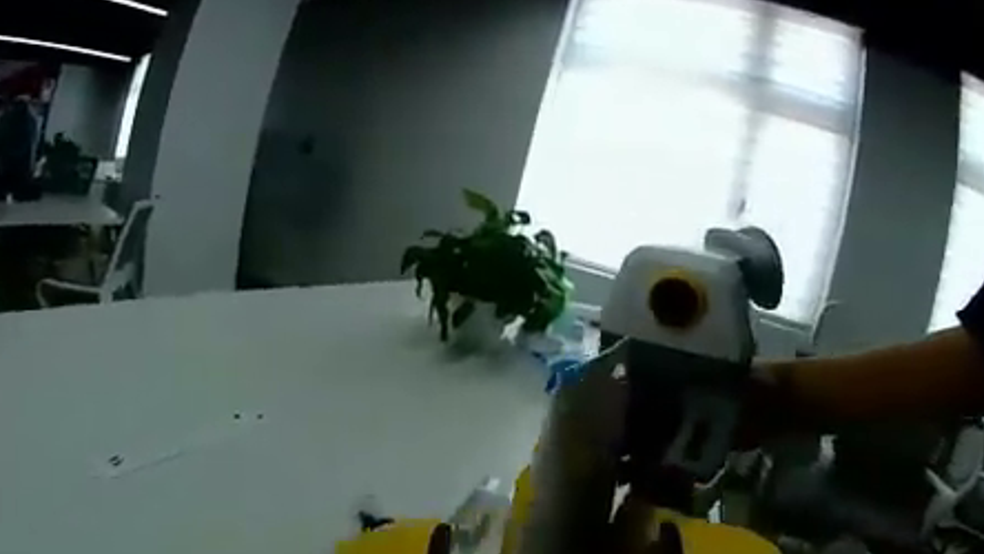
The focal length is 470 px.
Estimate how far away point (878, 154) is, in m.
2.047
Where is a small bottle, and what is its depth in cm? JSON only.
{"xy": [470, 513], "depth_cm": 45.1}
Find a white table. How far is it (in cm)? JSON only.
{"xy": [171, 444], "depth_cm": 39.8}
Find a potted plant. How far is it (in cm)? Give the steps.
Pixel: (499, 273)
Edge pixels: (439, 231), (540, 331)
Size in pixels = √((540 - 439)² + (331 - 231)²) = 142 px
True size ≈ 34.7 cm
Depth = focal length · true size / size in pixels = 470 · 34.7 / 142 = 114.9 cm
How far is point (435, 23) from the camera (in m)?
2.804
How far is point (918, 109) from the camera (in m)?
1.919
